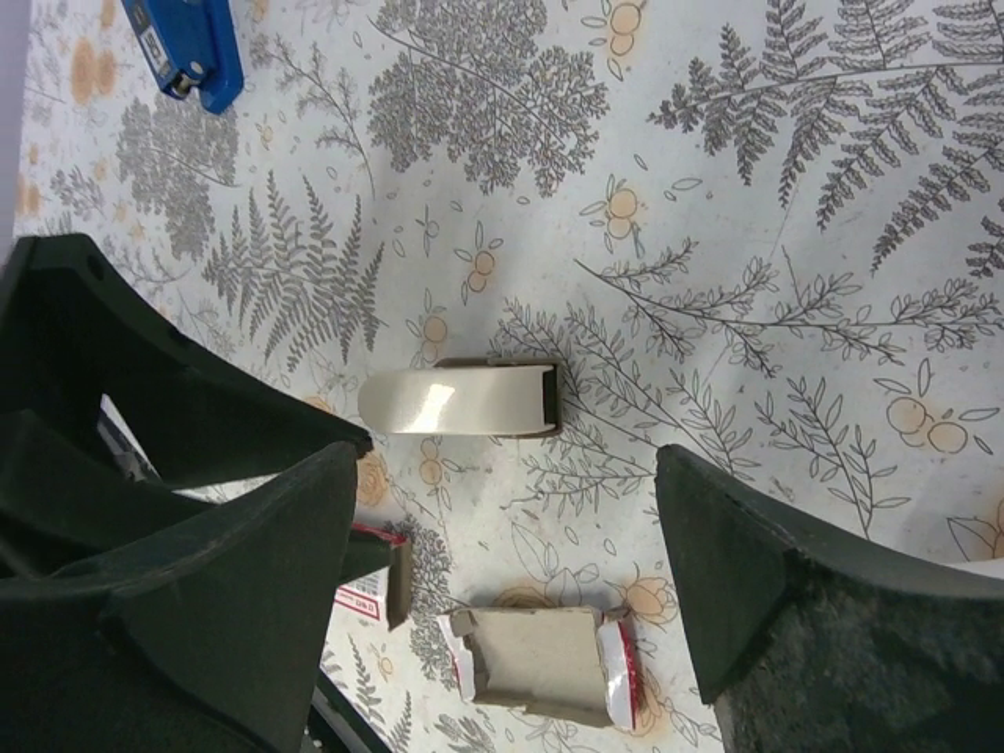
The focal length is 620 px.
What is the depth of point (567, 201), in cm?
21.7
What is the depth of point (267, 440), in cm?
22.2
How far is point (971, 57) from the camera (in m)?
0.148
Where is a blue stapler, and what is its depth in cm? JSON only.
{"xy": [185, 38], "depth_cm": 31.5}
